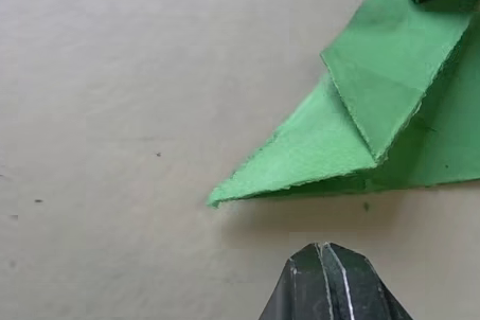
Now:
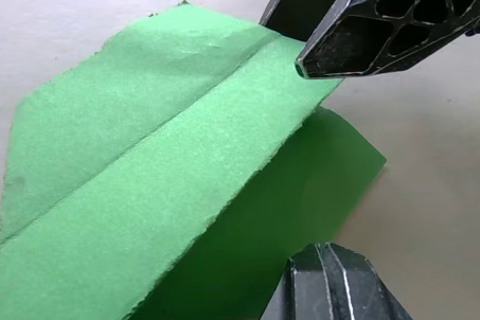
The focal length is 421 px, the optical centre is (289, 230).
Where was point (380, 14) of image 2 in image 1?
out of view
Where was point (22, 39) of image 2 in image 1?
out of view
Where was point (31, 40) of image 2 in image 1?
out of view
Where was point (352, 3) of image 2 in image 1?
out of view
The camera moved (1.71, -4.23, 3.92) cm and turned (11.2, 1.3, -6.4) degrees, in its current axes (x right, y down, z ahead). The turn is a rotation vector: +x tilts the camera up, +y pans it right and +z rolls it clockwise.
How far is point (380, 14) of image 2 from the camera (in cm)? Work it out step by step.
In image 1: out of view, so can't triangulate
Depth ≈ 10.1 cm
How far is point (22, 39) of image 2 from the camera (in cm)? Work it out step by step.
In image 1: out of view, so can't triangulate
Depth ≈ 15.8 cm
